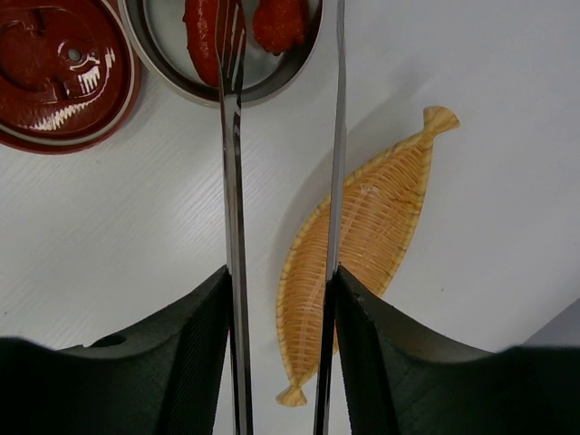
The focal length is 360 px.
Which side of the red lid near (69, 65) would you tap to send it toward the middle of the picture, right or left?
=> Left.
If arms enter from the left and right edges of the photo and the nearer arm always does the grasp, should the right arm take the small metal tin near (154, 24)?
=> No.
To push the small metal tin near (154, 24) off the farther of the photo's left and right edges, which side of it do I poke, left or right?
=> Left.
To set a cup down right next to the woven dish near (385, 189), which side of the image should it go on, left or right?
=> Right.
